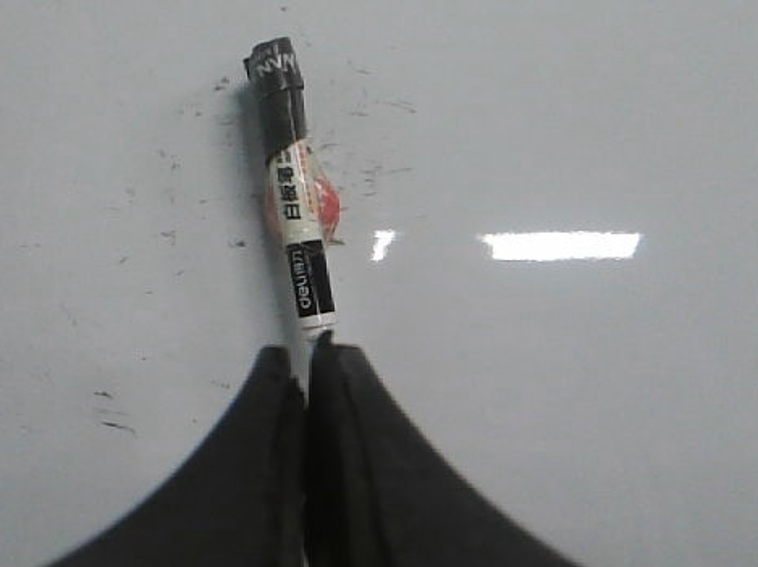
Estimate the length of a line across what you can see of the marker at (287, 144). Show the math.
Actual span ≈ 11.0 cm
Opposite edges: (261, 44), (334, 322)
Span in pixels = √((334 - 261)² + (322 - 44)²) = 287 px
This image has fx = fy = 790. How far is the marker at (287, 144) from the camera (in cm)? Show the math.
Depth = focal length · actual span / span in pixels = 790 · 11.0 / 287 = 30.3 cm
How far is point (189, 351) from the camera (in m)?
0.319
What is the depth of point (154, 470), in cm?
31.6
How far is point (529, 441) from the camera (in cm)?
31.4
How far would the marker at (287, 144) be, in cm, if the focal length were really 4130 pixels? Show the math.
Depth = focal length · actual span / span in pixels = 4130 · 11.0 / 287 = 158.3 cm
